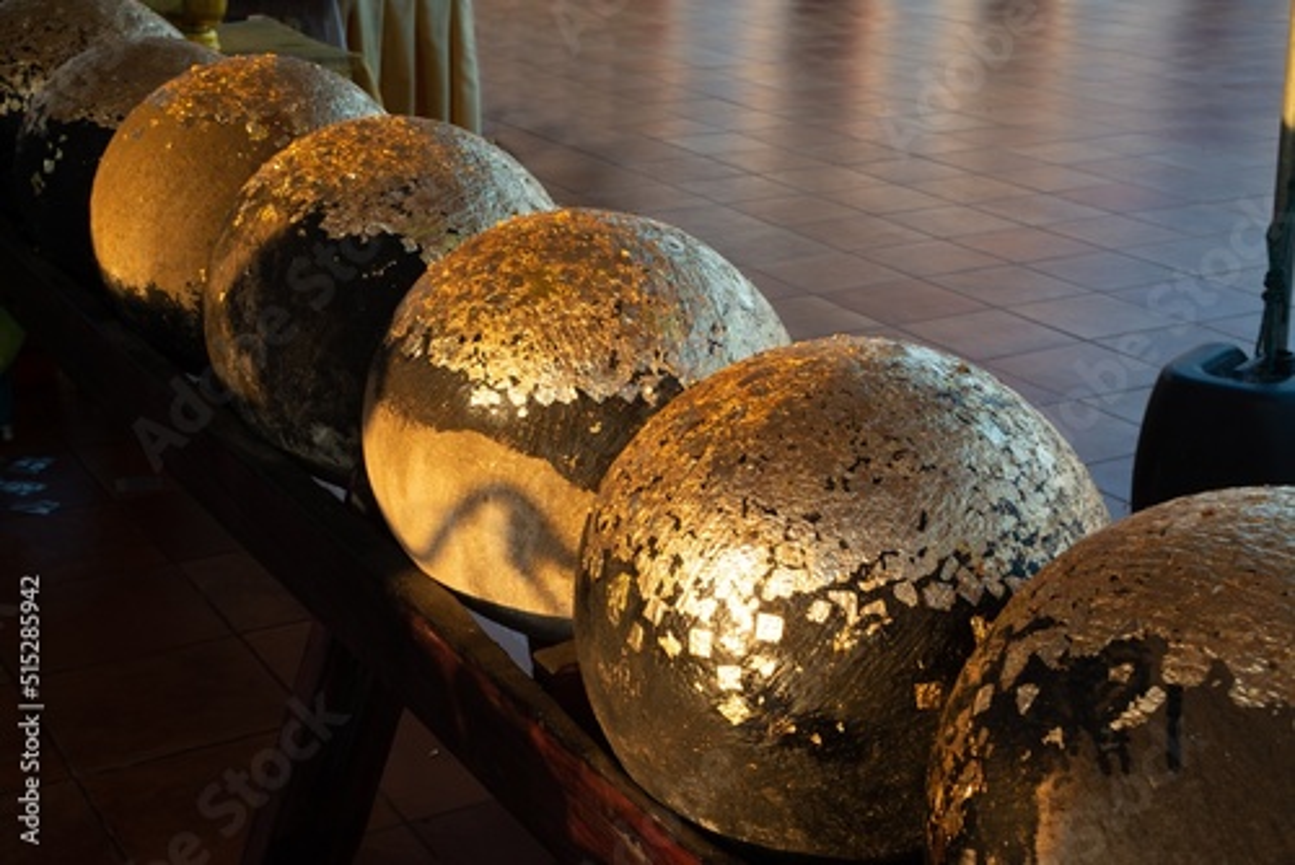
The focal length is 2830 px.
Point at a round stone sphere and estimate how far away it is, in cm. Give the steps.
Position in the image: (540, 392)
Opposite edges: (415, 558), (669, 226)
Span in pixels = √((669 - 415)² + (558 - 226)²) = 418 px
True span ≈ 39.0 cm
Distance = focal length × true span / span in pixels = 2830 × 39.0 / 418 = 264.0 cm
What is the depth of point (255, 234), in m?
2.995
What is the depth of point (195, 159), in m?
3.224
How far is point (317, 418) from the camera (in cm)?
302.0
